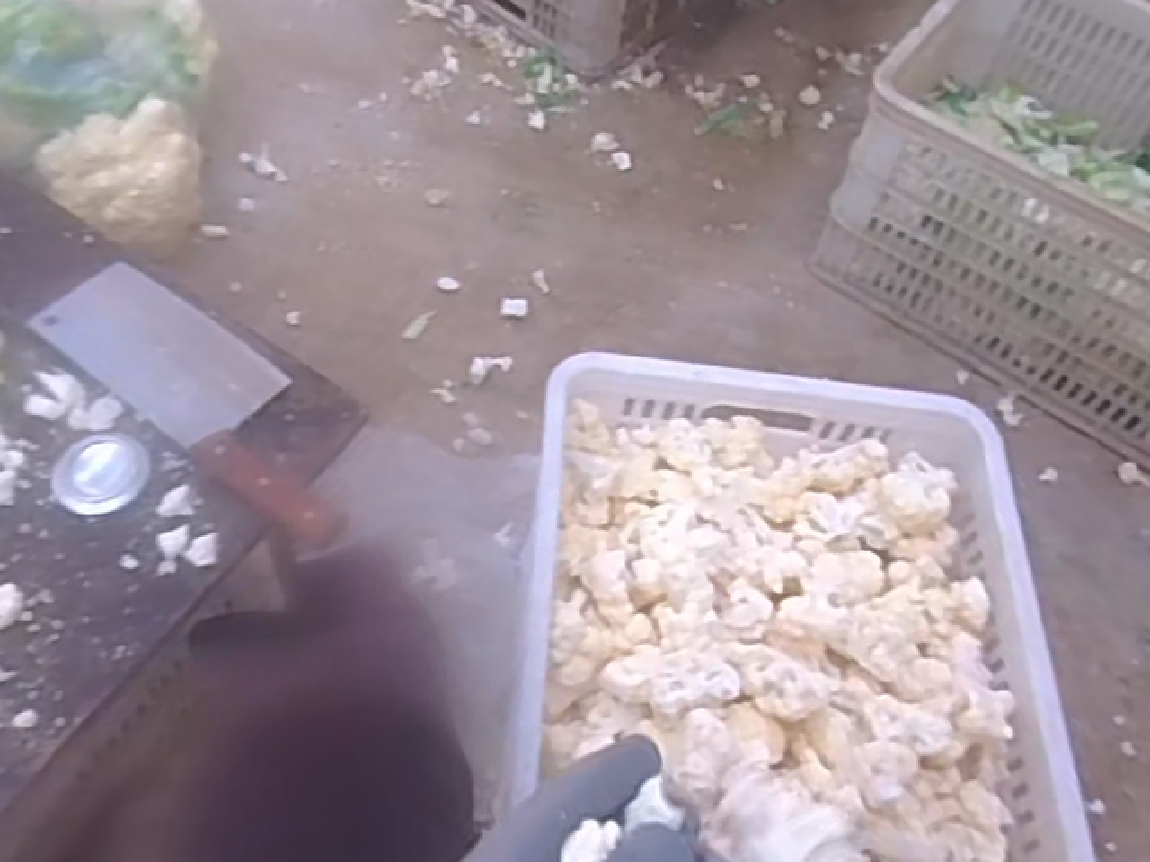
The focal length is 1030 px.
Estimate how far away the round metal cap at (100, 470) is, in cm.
70.7
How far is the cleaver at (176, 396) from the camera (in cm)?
75.2
